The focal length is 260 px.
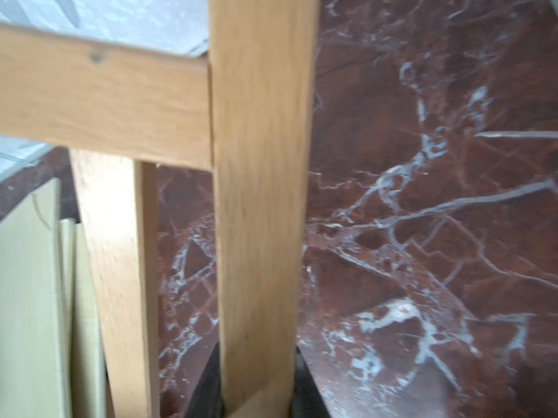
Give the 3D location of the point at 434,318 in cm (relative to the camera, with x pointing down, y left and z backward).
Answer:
(8.8, -13.3, -23.8)

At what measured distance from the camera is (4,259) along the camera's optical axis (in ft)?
1.130

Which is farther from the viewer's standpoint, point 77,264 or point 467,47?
point 77,264

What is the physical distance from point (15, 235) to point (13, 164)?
208mm

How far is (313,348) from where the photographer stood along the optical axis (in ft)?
0.868

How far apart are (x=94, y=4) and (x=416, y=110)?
35.1 centimetres

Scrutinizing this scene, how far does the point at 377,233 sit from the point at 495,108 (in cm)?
13.6

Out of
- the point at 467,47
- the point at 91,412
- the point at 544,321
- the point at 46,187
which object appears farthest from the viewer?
the point at 46,187

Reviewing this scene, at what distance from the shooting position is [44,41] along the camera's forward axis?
43 mm

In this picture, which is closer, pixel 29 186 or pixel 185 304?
pixel 185 304

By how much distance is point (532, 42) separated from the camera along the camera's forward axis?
23.0cm

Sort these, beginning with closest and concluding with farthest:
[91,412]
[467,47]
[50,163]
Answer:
1. [467,47]
2. [91,412]
3. [50,163]

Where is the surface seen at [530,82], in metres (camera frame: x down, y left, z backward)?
(-0.096, -0.203, -0.229)

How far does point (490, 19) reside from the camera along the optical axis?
23.9 cm

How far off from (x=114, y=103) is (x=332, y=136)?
0.246 m

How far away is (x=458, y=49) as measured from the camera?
0.245 metres

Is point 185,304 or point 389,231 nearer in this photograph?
point 389,231

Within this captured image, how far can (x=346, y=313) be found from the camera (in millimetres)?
258

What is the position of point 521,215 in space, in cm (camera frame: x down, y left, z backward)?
(0.5, -19.2, -22.6)

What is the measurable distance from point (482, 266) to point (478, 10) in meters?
0.207

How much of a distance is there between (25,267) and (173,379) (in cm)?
24.1

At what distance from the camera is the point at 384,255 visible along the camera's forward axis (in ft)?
0.826

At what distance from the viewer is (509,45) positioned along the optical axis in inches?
9.24
